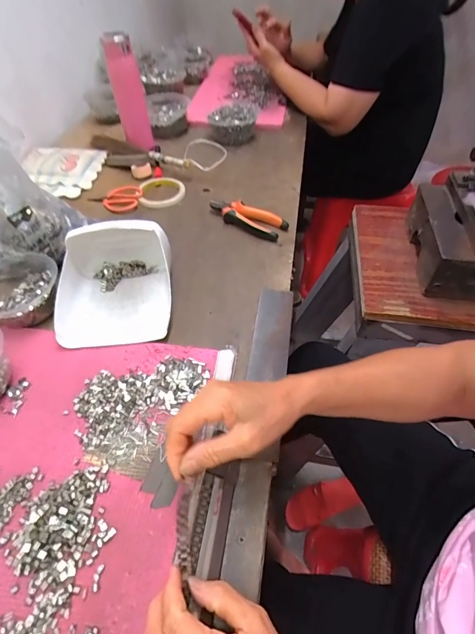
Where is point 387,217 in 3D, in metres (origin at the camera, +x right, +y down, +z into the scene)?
(0.305, -0.203, 0.716)

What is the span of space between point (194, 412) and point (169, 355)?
0.552 ft

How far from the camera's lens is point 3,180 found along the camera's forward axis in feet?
1.558

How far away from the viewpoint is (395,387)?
1.147 ft

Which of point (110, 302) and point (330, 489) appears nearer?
point (110, 302)

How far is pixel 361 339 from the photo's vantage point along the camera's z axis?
0.596 meters

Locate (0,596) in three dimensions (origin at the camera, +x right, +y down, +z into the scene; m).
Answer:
(-0.201, 0.236, 0.297)

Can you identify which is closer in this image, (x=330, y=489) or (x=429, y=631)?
(x=429, y=631)

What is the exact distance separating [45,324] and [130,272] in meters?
0.142

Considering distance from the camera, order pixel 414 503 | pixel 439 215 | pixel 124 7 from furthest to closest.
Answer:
pixel 124 7 → pixel 439 215 → pixel 414 503

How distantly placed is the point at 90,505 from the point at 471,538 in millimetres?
387

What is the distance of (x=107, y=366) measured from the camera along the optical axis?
1.452ft

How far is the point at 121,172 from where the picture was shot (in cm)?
76.2

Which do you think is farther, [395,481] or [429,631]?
[395,481]

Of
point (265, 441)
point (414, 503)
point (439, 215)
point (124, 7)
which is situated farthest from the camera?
point (124, 7)

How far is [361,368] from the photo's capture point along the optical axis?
1.165 feet

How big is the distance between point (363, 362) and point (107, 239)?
1.342 ft

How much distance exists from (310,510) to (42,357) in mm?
812

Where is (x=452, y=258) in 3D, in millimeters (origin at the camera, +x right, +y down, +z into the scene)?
(310, -85, 508)

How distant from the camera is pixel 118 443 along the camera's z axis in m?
0.378

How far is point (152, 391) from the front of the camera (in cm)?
41.2

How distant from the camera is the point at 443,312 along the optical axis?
1.784 ft

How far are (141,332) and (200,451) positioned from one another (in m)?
0.228
